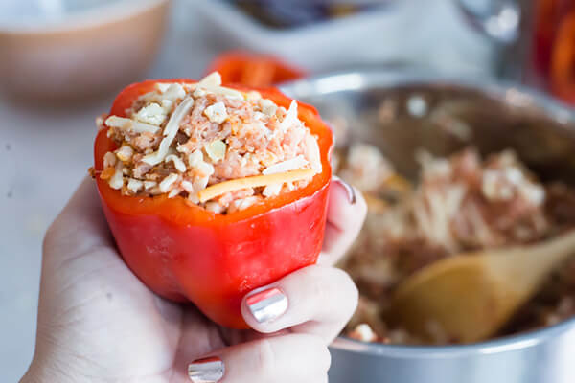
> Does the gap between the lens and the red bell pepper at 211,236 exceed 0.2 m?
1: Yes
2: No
1
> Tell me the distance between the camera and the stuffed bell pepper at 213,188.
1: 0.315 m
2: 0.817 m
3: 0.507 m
1
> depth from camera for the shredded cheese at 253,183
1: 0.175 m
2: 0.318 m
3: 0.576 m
2
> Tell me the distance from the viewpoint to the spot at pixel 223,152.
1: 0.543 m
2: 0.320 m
2
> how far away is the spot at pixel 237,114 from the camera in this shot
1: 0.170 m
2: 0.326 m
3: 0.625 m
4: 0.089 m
2
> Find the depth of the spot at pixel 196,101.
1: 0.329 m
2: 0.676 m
1
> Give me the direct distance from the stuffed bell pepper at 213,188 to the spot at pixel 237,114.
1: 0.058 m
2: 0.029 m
2
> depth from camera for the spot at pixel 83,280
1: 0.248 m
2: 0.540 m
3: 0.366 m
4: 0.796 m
3
